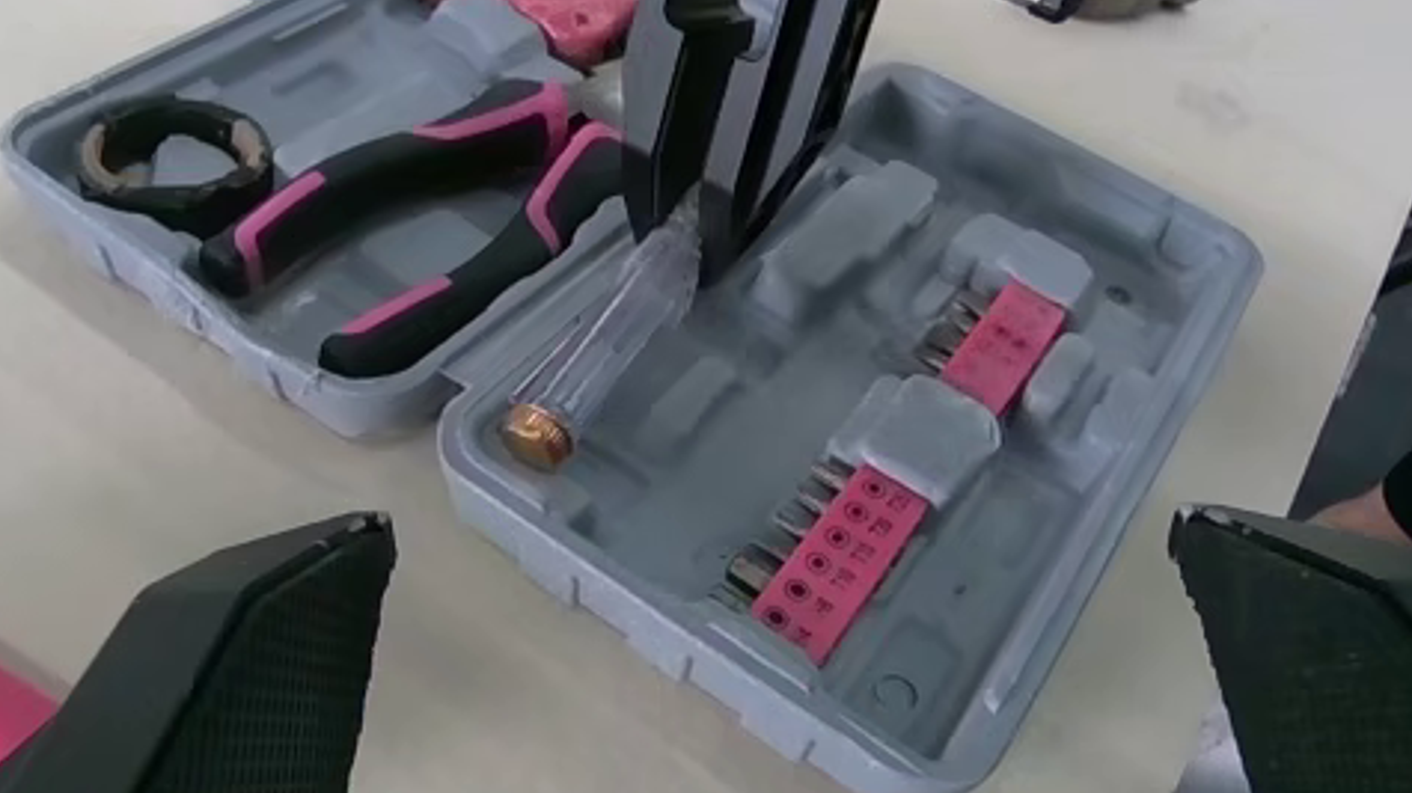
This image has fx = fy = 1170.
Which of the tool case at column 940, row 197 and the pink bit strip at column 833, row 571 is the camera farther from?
Ranking the tool case at column 940, row 197 and the pink bit strip at column 833, row 571 by depth, the farther comes out as the tool case.
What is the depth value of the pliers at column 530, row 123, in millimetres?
The z-distance from the camera to the pliers at column 530, row 123 is 286 millimetres.
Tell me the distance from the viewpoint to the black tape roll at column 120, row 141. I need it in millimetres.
The depth of the black tape roll at column 120, row 141 is 266 millimetres.
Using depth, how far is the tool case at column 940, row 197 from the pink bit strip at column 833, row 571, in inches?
As the crow flies, the tool case at column 940, row 197 to the pink bit strip at column 833, row 571 is 5 inches.
